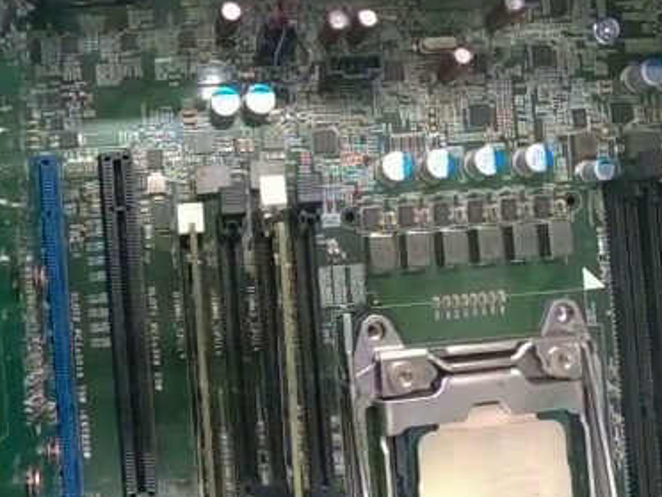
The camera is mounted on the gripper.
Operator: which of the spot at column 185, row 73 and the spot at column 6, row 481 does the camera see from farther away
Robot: spot at column 185, row 73
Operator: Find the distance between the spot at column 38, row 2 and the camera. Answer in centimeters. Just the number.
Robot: 17.9
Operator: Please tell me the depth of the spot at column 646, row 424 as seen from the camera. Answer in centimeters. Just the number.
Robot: 21.3
